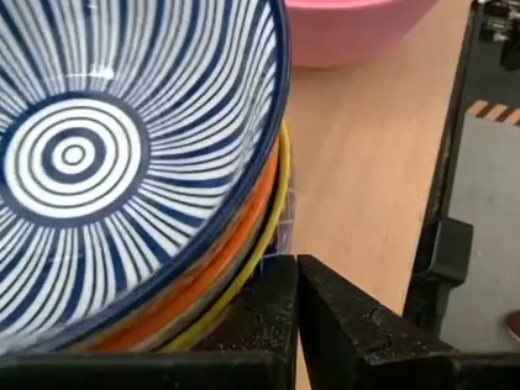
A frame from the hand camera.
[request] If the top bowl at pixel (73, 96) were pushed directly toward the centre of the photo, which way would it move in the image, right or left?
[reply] right
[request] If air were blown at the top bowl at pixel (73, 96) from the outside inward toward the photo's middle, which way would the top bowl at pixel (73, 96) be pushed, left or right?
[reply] right
